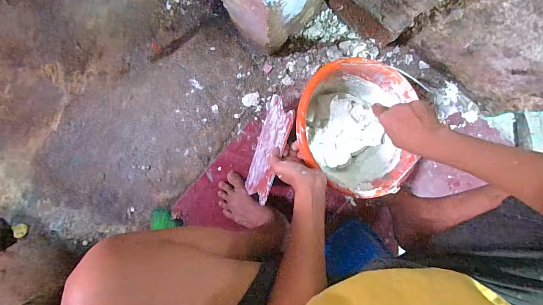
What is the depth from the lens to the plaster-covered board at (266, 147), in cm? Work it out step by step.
Edges: (278, 94), (250, 195)
Real size across the view ≈ 20.8 cm
Size in the image = √((278 - 250)² + (195 - 94)²) = 105 px
Focal length ≈ 290 px
Distance = focal length × real size / size in the image = 290 × 20.8 / 105 = 57.4 cm
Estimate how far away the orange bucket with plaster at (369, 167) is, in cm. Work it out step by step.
Edges: (357, 56), (357, 198)
Real size across the view ≈ 27.6 cm
Size in the image = 198 - 56 = 142 px
Distance = focal length × real size / size in the image = 290 × 27.6 / 142 = 56.4 cm
